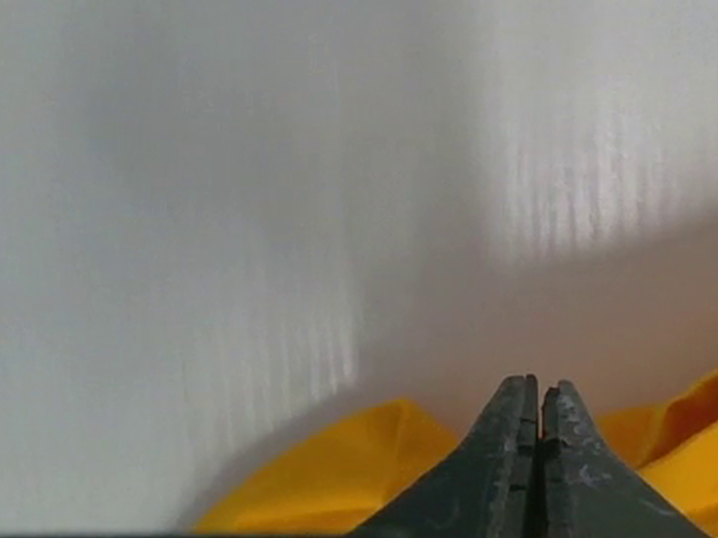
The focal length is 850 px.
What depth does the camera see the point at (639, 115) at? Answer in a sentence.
From where the picture was taken, the point at (639, 115) is about 19.8 cm away.
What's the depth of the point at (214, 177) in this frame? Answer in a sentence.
The range from the camera to the point at (214, 177) is 21.3 cm.
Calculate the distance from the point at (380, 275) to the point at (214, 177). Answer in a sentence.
The direct distance between the point at (380, 275) and the point at (214, 177) works out to 4.5 cm.
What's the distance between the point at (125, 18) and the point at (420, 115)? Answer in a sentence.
The point at (420, 115) lies at a distance from the point at (125, 18) of about 6.8 cm.
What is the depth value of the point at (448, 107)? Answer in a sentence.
The distance from the camera to the point at (448, 107) is 20.3 cm.
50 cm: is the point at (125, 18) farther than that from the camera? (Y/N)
N.
